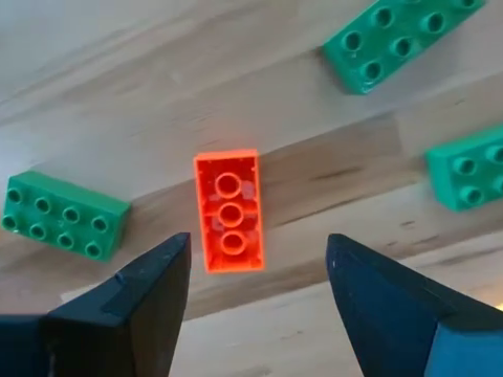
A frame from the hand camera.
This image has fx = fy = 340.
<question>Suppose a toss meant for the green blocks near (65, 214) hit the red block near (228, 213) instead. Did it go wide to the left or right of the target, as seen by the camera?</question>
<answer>right</answer>
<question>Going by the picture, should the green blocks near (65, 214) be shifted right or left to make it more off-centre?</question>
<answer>left</answer>
